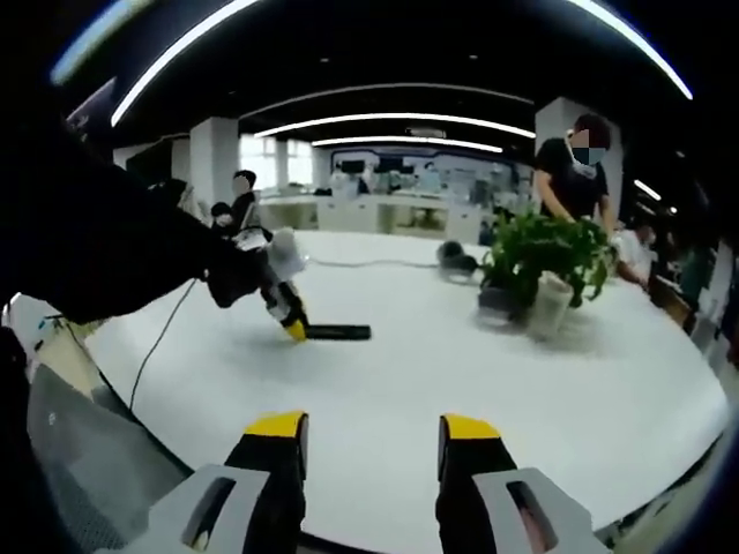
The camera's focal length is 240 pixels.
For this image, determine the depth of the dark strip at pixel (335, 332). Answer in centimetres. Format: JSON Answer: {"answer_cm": 45.6}
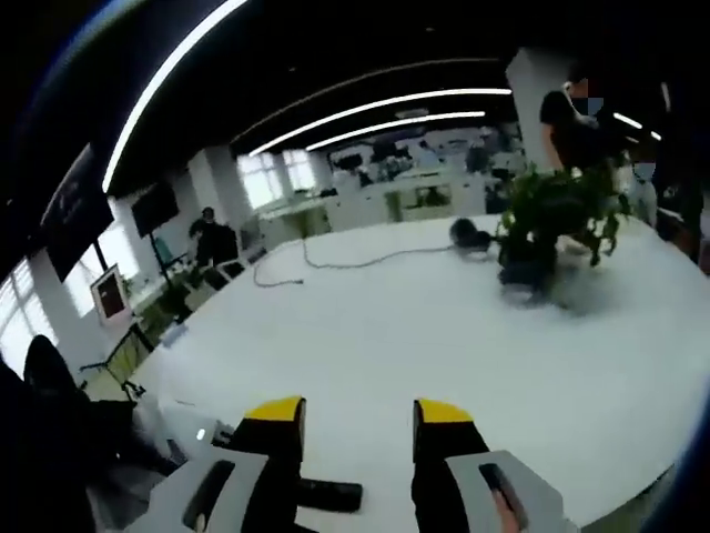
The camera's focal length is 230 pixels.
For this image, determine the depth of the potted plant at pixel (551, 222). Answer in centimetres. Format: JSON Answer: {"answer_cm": 33.7}
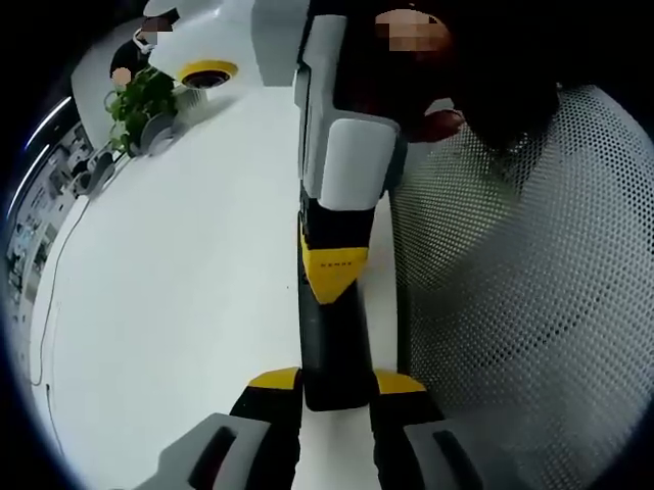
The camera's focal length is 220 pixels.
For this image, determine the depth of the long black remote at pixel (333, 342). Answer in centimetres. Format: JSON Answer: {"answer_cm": 12.3}
